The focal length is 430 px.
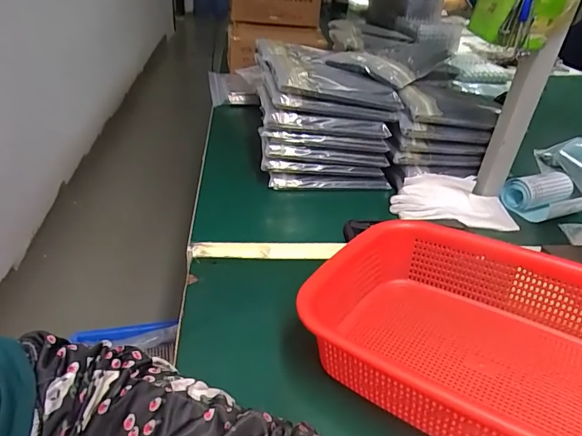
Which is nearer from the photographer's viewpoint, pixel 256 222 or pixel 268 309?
pixel 268 309

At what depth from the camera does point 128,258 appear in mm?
2019

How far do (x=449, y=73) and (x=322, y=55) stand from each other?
22.5 centimetres

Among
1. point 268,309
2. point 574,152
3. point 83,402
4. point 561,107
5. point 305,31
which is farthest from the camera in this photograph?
point 561,107

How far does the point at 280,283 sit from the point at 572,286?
28.3 centimetres

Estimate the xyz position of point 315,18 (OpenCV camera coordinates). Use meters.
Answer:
(0.080, -0.649, 1.416)

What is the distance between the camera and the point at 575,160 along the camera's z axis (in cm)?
74.9

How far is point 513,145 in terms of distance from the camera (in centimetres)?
63.0

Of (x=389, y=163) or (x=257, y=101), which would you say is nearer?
(x=389, y=163)

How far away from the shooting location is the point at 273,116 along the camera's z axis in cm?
61.7

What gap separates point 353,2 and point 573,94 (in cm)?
153.3

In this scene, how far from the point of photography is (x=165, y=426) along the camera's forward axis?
26.4cm

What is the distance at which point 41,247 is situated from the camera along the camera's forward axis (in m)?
1.742

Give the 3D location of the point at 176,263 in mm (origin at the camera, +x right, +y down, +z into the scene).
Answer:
(-576, 226, 2162)

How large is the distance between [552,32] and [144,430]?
598mm

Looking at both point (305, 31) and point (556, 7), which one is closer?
point (556, 7)

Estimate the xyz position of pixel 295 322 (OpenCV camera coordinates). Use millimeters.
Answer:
(5, 109, 446)

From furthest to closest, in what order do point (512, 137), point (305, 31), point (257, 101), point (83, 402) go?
1. point (305, 31)
2. point (257, 101)
3. point (512, 137)
4. point (83, 402)

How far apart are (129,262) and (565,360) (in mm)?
1886

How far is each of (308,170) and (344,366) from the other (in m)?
0.377

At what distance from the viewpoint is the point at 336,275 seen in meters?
0.408

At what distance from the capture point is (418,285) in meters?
0.480

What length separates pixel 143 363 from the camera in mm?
300
